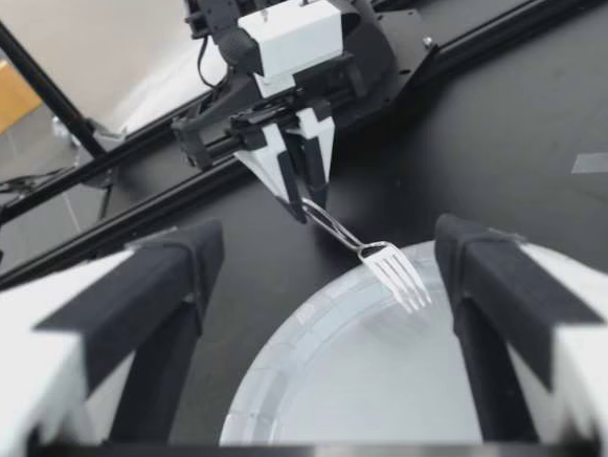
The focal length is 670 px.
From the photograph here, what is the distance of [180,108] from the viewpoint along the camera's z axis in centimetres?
83.5

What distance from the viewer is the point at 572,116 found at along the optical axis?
0.50 m

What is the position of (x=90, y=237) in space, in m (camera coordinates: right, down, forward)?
(-0.230, 0.010, 0.721)

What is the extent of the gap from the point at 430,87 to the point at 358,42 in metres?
0.08

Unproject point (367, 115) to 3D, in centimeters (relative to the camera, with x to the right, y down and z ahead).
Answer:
(5.8, -10.1, 60.2)

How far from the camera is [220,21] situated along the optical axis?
450 mm

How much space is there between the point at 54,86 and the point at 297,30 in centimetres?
50.2

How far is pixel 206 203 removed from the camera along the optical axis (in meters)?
0.68

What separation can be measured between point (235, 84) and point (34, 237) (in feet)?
1.70

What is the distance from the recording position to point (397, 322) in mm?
439

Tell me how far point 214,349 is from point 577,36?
15.82 inches

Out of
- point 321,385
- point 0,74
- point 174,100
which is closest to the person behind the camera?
point 321,385

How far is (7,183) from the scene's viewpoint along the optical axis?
892 millimetres

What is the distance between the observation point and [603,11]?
575 mm

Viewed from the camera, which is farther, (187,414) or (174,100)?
(174,100)

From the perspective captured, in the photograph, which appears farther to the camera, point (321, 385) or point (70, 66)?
point (70, 66)

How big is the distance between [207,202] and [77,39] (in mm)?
291

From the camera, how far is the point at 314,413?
42.1cm

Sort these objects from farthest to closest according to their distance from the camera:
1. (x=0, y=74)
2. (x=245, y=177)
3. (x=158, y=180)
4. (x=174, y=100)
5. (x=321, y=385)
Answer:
(x=0, y=74)
(x=174, y=100)
(x=158, y=180)
(x=245, y=177)
(x=321, y=385)

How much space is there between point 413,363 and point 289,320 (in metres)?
0.10

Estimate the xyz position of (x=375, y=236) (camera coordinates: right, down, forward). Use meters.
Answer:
(0.055, 0.006, 0.517)

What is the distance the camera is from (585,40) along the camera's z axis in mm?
559

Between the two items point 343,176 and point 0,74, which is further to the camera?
point 0,74
